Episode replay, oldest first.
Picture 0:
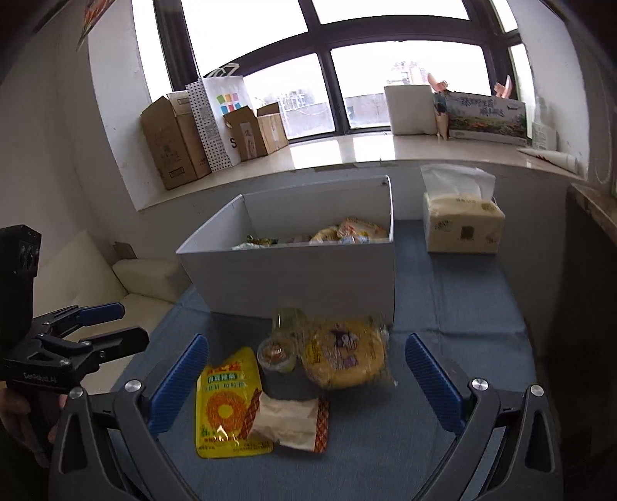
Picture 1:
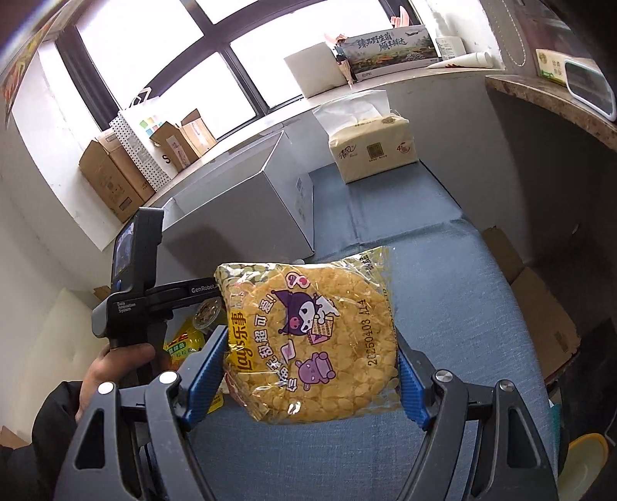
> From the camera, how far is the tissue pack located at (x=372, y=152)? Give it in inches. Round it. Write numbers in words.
Thirteen inches
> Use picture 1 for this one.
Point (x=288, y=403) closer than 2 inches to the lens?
No
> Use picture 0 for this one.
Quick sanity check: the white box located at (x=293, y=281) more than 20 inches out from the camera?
No
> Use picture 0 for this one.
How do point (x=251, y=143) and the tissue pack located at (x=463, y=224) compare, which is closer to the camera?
The tissue pack located at (x=463, y=224)
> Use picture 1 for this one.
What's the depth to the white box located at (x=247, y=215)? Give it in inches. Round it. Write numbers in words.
Ten inches
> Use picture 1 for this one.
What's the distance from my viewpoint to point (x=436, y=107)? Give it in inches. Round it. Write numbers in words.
Fourteen inches
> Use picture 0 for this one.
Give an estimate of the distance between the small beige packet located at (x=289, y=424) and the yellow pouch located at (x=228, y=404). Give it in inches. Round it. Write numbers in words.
Three inches
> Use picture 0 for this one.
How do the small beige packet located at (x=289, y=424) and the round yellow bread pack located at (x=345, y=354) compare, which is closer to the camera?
The small beige packet
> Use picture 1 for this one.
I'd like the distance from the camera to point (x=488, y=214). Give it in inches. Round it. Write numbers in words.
Twenty inches
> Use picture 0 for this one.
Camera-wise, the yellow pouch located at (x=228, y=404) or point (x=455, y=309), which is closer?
The yellow pouch located at (x=228, y=404)
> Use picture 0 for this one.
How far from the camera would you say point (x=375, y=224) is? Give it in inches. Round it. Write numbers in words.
Sixteen inches
